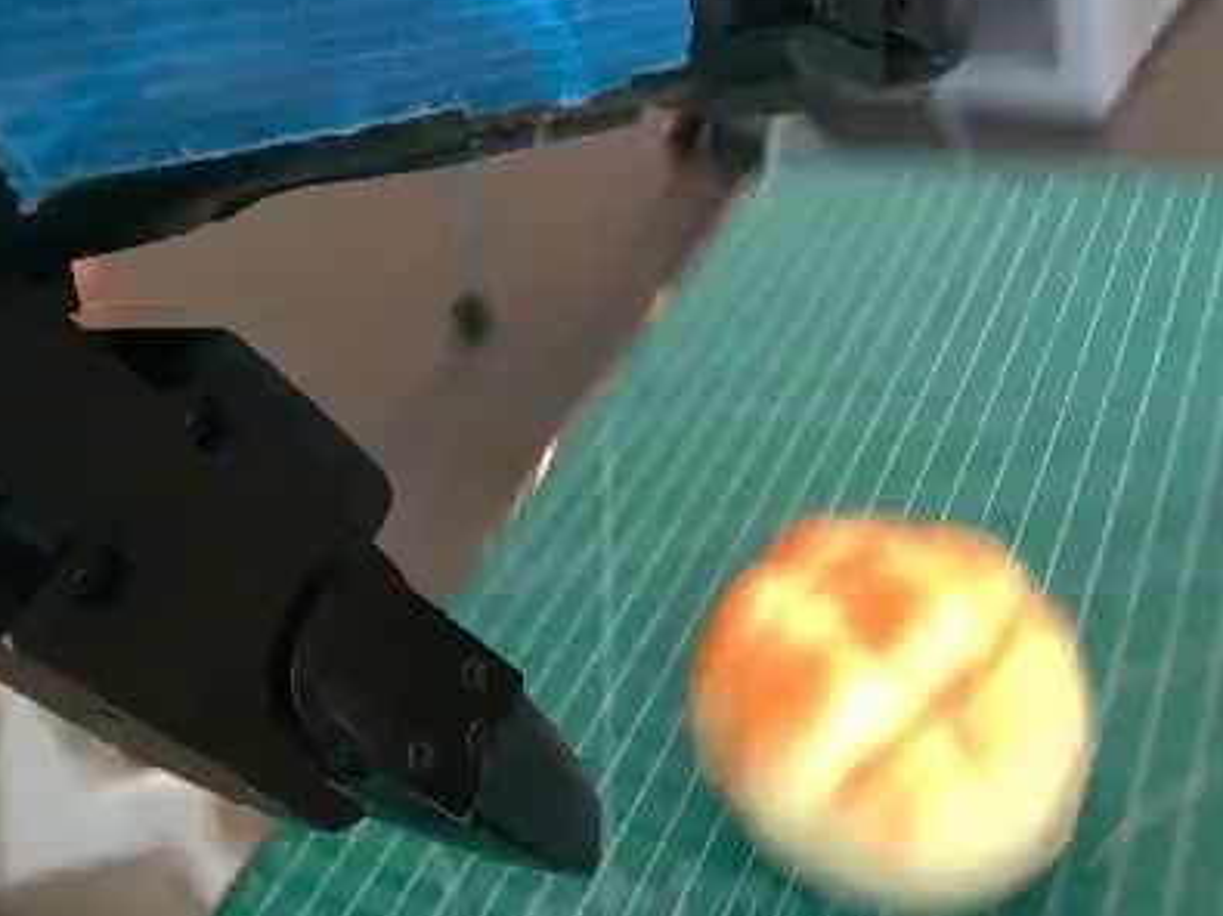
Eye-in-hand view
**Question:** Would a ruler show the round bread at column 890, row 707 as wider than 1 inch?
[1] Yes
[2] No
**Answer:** 1

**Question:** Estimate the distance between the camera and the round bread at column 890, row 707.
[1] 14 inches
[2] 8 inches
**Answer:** 2

